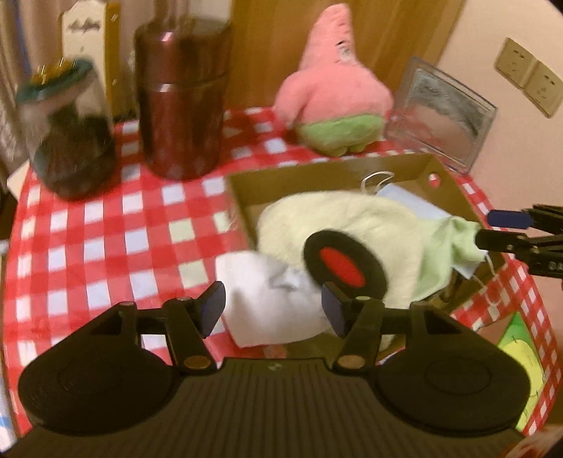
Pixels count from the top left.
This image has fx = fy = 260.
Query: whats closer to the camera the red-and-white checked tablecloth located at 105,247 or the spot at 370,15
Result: It looks like the red-and-white checked tablecloth located at 105,247 is nearer.
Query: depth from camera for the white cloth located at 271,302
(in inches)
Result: 7.3 in from the camera.
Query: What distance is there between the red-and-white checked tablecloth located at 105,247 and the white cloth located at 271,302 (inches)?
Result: approx 7.9 in
